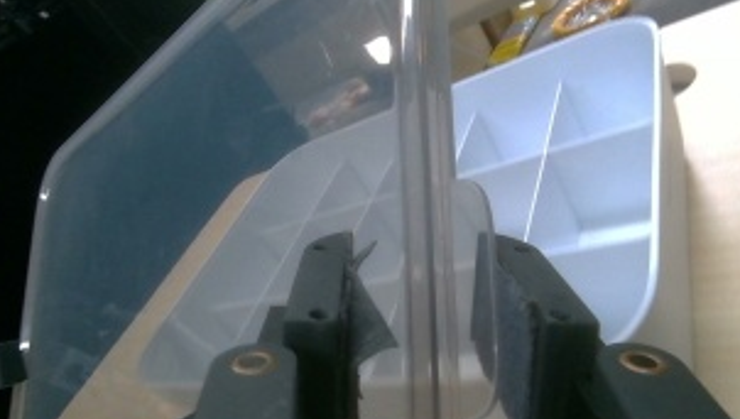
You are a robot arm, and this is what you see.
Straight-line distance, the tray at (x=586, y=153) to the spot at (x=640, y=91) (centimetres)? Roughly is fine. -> approximately 7 centimetres
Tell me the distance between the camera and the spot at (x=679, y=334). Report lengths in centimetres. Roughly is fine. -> approximately 20 centimetres
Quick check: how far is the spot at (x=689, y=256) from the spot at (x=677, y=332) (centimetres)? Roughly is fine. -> approximately 8 centimetres
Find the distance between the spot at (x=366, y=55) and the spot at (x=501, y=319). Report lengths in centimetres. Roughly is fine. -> approximately 13 centimetres
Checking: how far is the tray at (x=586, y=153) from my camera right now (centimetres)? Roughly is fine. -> approximately 28 centimetres
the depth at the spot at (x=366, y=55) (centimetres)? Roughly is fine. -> approximately 19 centimetres
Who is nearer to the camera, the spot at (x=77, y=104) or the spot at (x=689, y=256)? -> the spot at (x=689, y=256)
